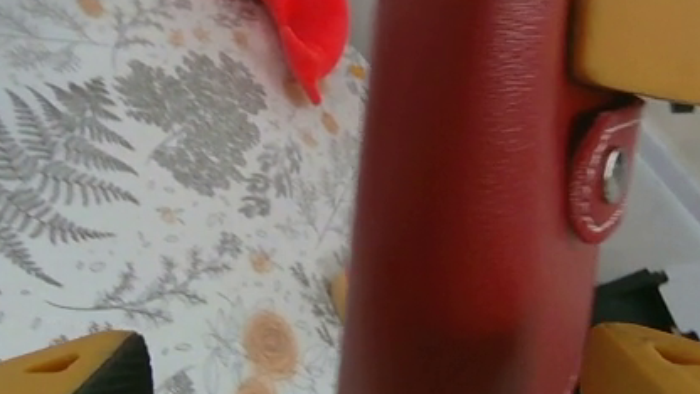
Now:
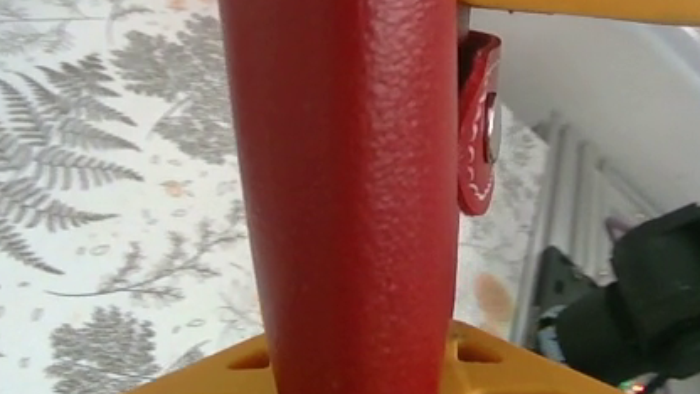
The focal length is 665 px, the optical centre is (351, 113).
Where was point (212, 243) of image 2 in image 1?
[200, 271]
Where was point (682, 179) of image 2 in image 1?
[624, 250]
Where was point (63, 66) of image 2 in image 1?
[70, 86]
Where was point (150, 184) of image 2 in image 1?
[146, 208]
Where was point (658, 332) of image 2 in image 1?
hidden
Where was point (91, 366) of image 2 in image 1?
hidden
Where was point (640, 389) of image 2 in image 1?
out of view
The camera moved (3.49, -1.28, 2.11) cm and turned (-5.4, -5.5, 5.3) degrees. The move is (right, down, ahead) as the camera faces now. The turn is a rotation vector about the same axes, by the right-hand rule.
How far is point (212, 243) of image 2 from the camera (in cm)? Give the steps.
In image 1: (200, 271)
Lens distortion: small
With the camera's turn undone = (200, 271) rotated by (5.4, 5.5, -5.3) degrees = (280, 214)
Disparity in x = 280 - 212 = 68 px
Pixels from centre = 280 - 351 = -71 px
Depth = (focal length · move right - pixels from centre · move ahead) / disparity = (665 · 3.49 - (-71) · 2.11) / 68 = (2320.85 - (-149.81)) / 68 = 2470.66 / 68 = 36.3 cm
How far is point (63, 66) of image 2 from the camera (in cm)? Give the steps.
In image 1: (70, 86)
Lens distortion: small
With the camera's turn undone = (70, 86) rotated by (5.4, 5.5, -5.3) degrees = (137, 47)
Disparity in x = 137 - 63 = 74 px
Pixels from centre = 137 - 351 = -214 px
Depth = (focal length · move right - pixels from centre · move ahead) / disparity = (665 · 3.49 - (-214) · 2.11) / 74 = (2320.85 - (-451.54)) / 74 = 2772.39 / 74 = 37.5 cm
